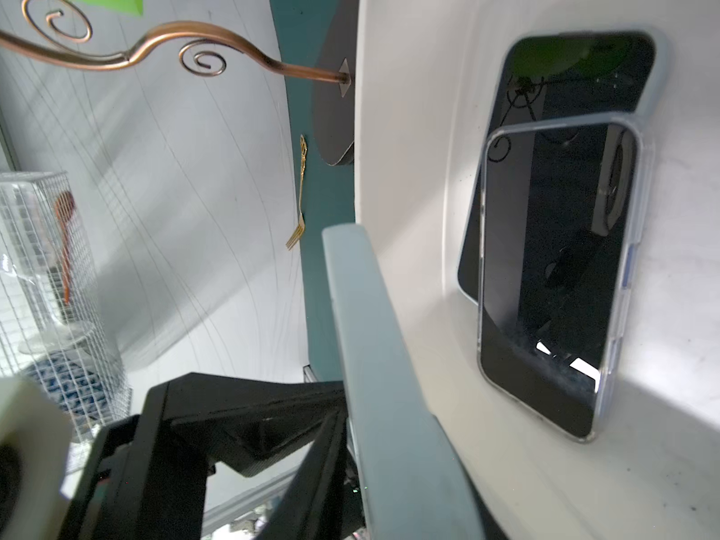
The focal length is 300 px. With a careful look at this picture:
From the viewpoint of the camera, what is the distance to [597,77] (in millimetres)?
127

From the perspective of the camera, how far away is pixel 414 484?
0.058 metres

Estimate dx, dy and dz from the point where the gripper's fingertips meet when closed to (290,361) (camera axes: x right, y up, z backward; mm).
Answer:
(-167, -150, -628)

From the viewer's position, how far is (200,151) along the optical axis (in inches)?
21.38

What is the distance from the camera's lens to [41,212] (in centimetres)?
37.3

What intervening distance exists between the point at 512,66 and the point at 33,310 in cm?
56.9

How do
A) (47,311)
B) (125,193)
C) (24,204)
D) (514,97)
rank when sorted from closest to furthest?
(514,97), (24,204), (47,311), (125,193)

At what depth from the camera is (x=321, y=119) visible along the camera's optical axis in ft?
1.244

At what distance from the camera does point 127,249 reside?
1.777ft

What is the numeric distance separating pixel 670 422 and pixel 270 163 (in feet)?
1.999

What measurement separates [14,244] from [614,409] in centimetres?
58.7

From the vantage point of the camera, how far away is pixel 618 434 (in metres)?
0.148

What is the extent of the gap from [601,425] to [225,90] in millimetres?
641

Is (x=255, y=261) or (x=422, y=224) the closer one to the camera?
(x=422, y=224)

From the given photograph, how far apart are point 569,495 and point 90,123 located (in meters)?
0.691

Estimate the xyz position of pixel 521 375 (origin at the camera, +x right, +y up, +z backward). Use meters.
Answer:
(0.097, -0.059, -0.178)

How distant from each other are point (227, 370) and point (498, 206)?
66.3cm

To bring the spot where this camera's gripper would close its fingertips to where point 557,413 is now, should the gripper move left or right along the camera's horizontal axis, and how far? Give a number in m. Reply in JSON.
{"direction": "right", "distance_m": 0.104}

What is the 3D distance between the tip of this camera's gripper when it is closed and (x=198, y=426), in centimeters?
5.7

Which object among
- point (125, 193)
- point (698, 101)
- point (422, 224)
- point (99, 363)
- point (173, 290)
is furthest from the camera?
point (173, 290)

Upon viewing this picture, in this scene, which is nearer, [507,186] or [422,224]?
[507,186]

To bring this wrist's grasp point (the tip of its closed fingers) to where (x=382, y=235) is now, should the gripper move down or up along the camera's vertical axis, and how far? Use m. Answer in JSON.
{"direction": "up", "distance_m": 0.069}

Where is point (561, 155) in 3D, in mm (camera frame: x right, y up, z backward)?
(98, 52, -142)

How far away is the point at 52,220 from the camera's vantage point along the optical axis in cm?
38.6

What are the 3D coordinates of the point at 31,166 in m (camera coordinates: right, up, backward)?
(-0.488, 0.143, -0.468)

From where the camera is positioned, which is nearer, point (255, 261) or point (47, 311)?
point (47, 311)

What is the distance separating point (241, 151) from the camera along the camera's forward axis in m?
0.567
